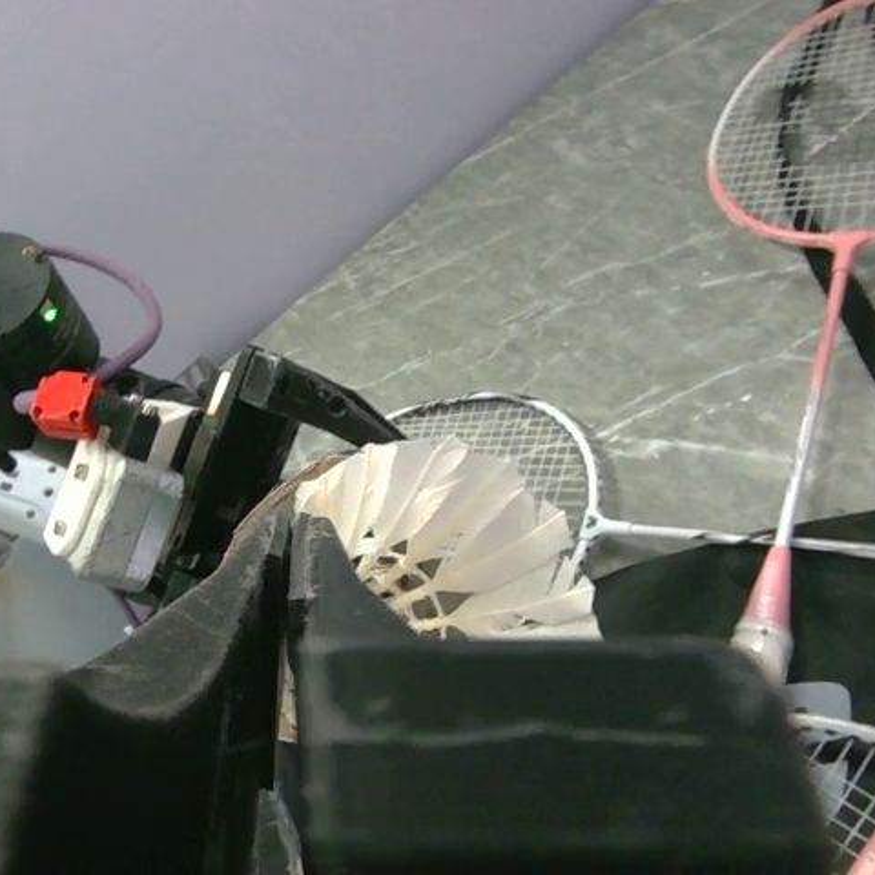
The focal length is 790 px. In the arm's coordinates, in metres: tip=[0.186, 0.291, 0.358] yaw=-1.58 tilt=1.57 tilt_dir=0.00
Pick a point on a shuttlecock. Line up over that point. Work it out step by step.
Shuttlecock: at (456, 542)
Going straight down, the gripper lands at: (714, 866)
Offset right in the picture ~ 0.015 m, after correcting for the viewing angle (in raw pixels, the point is left of the landing spot)
Offset up in the picture ~ 0.014 m
Picture right, in the arm's axes = (cos(yaw), sin(yaw)) = (cos(-1.58), sin(-1.58)) = (-0.009, -1.000)
Picture up, in the arm's axes = (-sin(yaw), cos(yaw)) = (1.000, -0.009)
Move = offset right * picture right + offset up * picture up = 0.015 * (-0.009, -1.000) + 0.014 * (1.000, -0.009) = (0.014, -0.015) m
Goal = tip + move = (0.186, 0.291) + (0.014, -0.015) = (0.200, 0.276) m
Length of the move = sqrt(0.014**2 + (-0.015)**2) = 0.021 m
Lined up to begin with (within 0.02 m)? 0.021 >= 0.02, so no
